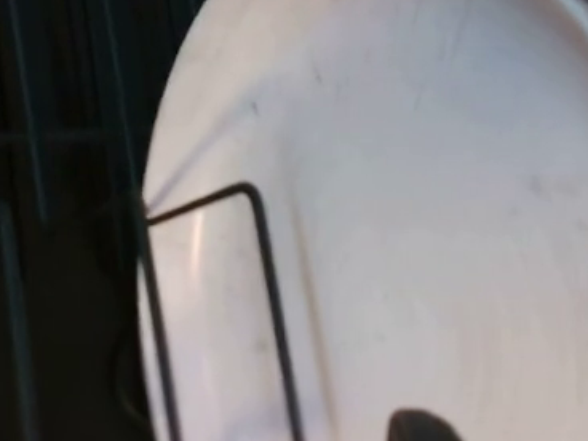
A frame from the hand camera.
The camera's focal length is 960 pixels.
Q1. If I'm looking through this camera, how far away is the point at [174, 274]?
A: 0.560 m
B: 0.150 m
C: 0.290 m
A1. C

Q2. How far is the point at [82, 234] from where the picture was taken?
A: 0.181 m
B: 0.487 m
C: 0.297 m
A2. C

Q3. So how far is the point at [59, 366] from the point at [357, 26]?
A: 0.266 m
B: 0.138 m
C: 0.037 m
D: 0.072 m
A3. B

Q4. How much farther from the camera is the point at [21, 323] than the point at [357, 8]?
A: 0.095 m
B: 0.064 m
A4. B

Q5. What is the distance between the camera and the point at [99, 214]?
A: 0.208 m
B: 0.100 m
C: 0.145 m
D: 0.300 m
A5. D

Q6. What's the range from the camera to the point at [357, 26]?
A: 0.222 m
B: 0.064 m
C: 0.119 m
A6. A

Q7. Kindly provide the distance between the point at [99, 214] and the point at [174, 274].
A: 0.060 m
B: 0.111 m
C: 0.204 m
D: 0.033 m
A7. D

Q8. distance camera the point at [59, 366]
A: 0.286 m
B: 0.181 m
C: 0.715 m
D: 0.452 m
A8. A

